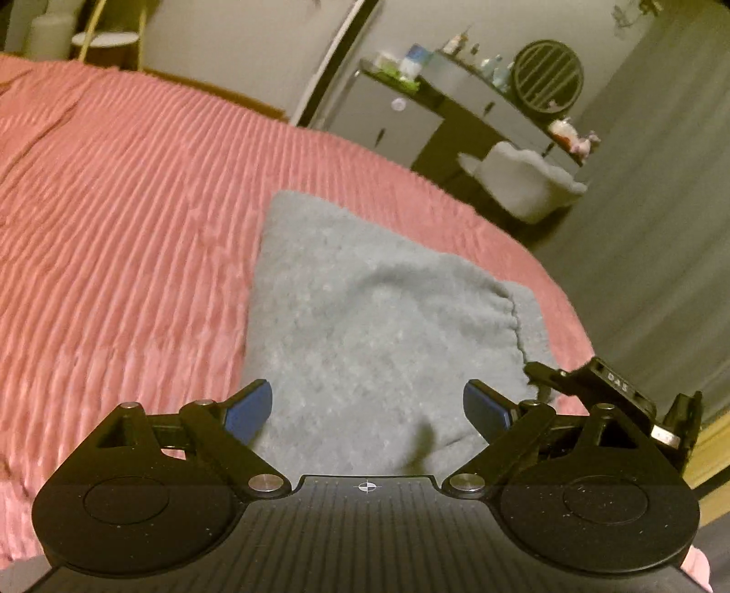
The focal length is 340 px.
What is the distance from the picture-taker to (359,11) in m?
1.085

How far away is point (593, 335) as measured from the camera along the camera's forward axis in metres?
1.192

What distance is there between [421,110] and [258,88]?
933mm

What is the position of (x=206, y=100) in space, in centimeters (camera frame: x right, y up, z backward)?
(-25.0, 31.2, -42.6)

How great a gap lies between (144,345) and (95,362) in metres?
0.038

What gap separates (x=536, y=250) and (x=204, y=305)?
1740 millimetres

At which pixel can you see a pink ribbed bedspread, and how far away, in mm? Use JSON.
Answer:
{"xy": [113, 205], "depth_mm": 239}

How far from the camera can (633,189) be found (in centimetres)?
116.3

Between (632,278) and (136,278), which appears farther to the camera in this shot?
(632,278)

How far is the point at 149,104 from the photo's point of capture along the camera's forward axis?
0.348 m

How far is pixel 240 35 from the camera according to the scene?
1.298 m

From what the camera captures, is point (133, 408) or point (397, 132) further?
point (397, 132)

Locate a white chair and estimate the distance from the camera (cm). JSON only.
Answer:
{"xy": [524, 182], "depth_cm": 128.1}

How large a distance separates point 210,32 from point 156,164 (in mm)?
1699

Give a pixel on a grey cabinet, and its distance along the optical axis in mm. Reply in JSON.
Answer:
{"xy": [388, 114], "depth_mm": 1297}

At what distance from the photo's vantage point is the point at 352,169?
49.9 cm

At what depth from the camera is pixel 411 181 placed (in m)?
0.569

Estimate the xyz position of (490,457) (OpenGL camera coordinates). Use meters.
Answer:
(0.028, -0.036, -0.069)

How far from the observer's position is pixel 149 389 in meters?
0.177

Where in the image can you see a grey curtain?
(662, 228)

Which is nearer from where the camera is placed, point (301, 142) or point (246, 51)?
point (301, 142)
